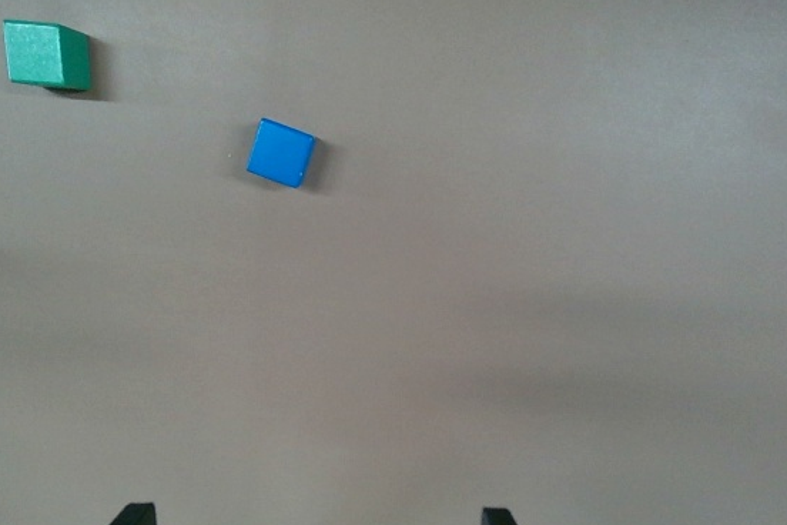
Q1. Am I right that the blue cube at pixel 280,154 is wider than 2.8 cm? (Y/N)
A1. Y

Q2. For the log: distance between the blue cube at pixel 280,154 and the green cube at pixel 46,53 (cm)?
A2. 21.7 cm

